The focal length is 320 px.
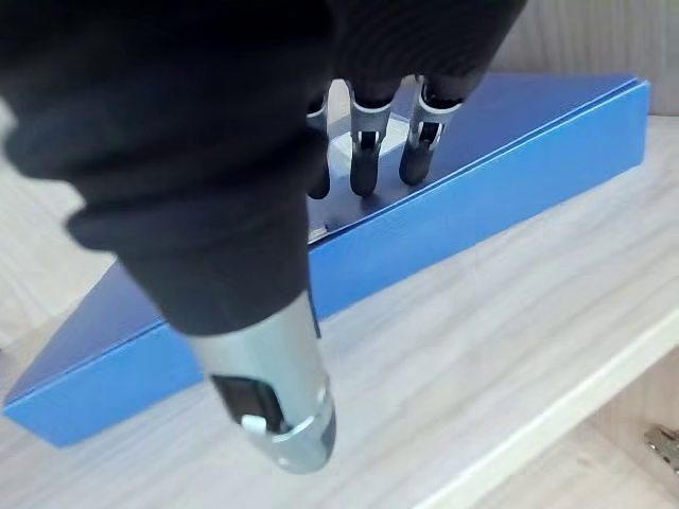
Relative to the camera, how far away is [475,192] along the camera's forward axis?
0.548 feet

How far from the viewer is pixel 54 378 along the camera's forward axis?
15.8 centimetres

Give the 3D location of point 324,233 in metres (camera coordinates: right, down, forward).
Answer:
(-0.003, -0.017, 0.165)

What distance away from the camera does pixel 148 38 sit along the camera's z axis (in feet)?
0.115

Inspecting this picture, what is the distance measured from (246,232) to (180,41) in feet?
0.080

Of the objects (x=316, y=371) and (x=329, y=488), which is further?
(x=329, y=488)

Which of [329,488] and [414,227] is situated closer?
[329,488]

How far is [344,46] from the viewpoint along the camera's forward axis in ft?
0.197

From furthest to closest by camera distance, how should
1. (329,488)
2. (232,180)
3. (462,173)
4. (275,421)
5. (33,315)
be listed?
(33,315) > (462,173) > (329,488) > (275,421) > (232,180)

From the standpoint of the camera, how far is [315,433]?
0.253 feet

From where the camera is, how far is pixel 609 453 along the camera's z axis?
0.385 m

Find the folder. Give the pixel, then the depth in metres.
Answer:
[509, 160], 0.163 metres

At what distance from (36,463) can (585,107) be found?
1.097 ft

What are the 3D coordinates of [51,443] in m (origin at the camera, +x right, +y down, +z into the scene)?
(-0.149, 0.096, 0.172)

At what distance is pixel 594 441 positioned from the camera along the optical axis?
0.399 m

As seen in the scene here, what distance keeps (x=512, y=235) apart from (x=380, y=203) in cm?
7.2

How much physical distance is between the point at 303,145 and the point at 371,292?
135 mm

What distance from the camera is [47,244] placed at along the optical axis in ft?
1.134
